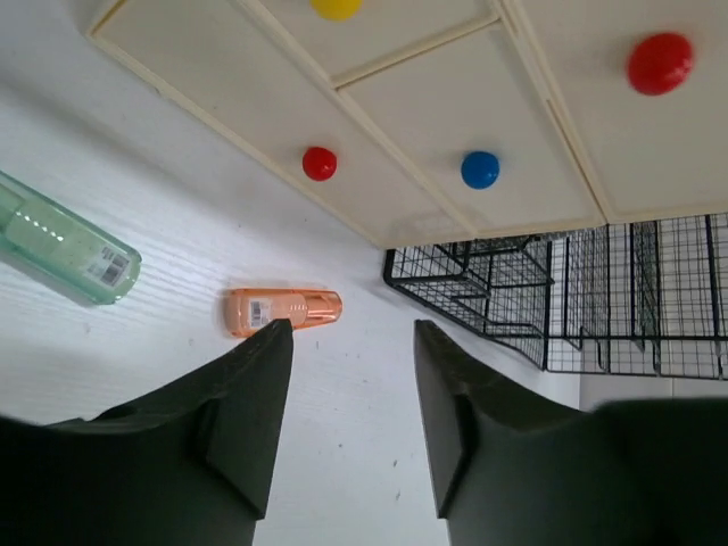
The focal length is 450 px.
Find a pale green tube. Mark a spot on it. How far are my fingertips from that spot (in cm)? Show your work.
Where the fingertips would meet: pixel (349, 328), depth ≈ 14.9 cm
Pale green tube: pixel (63, 245), depth ≈ 17.2 cm
Forward = object depth − fingertip depth = 17.2 − 14.9 = 2.3 cm
Right of the fingertips ≈ -11.3 cm
Down from the fingertips ≈ -3.0 cm
Total distance = √(forward² + right² + down²) = √(2.3² + (-11.3)² + (-3.0)²) = 11.9 cm
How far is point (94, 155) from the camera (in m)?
0.194
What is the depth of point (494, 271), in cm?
51.6
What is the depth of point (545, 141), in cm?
20.3
